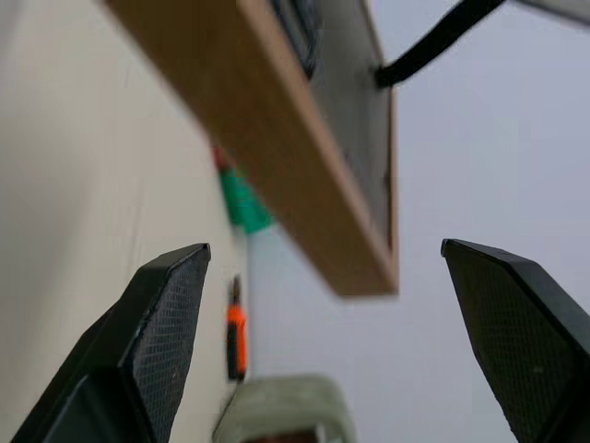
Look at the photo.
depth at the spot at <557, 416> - 60 mm
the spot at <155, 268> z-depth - 76 mm
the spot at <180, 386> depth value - 78 mm
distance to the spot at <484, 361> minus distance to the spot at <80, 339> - 22 mm
